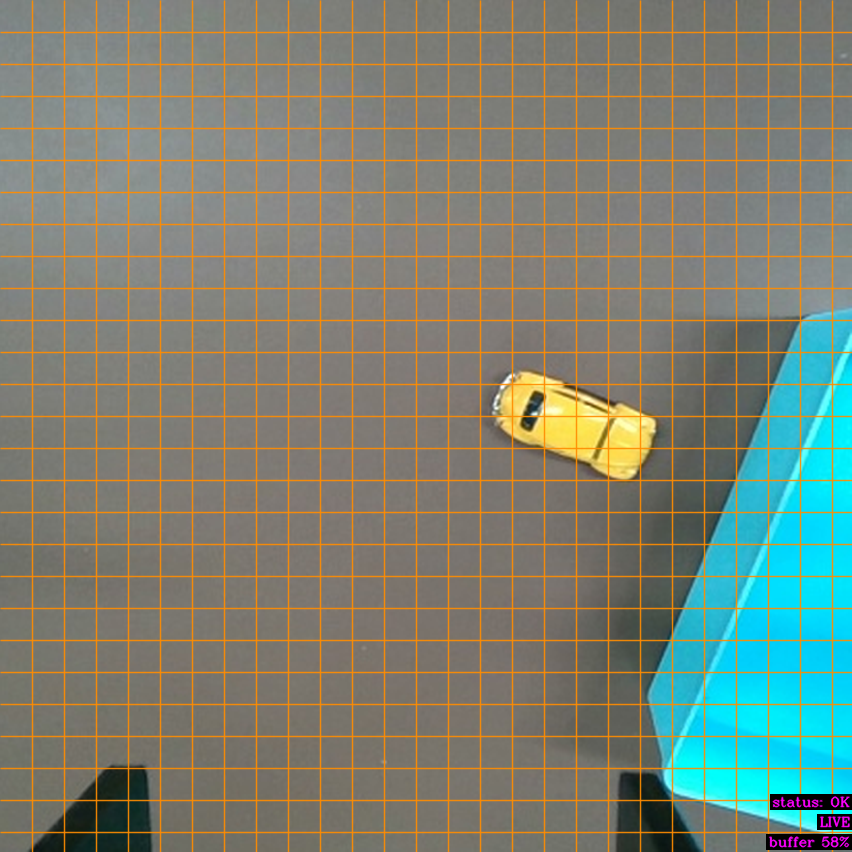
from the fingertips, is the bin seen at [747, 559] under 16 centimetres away No.
